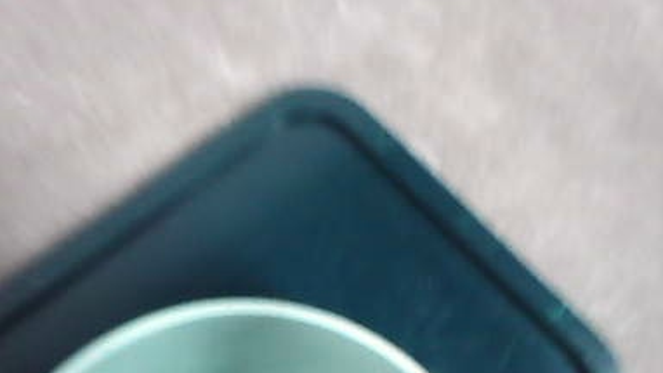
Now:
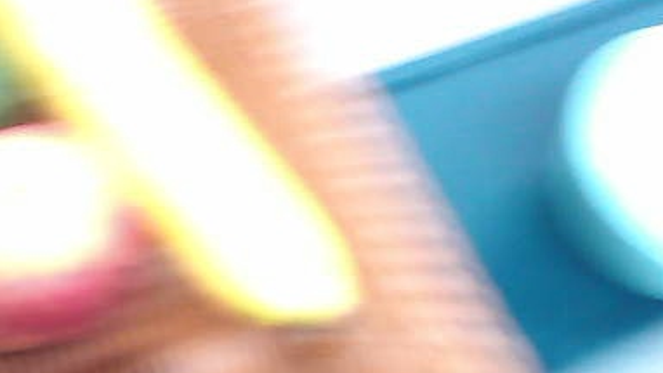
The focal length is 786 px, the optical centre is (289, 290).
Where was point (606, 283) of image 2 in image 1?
out of view
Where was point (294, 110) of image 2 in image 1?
out of view
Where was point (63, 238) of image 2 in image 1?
out of view
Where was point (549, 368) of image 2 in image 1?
out of view
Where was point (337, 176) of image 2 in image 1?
out of view
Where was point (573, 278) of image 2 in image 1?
out of view
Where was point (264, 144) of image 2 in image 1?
out of view
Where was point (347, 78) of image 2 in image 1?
out of view
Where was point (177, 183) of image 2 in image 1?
out of view
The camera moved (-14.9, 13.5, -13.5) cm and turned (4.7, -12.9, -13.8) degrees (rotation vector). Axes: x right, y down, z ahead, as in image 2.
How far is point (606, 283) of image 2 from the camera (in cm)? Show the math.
In image 1: out of view, so can't triangulate
Estimated depth ≈ 33.2 cm
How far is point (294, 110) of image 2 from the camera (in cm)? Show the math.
In image 1: out of view, so can't triangulate
Estimated depth ≈ 28.7 cm
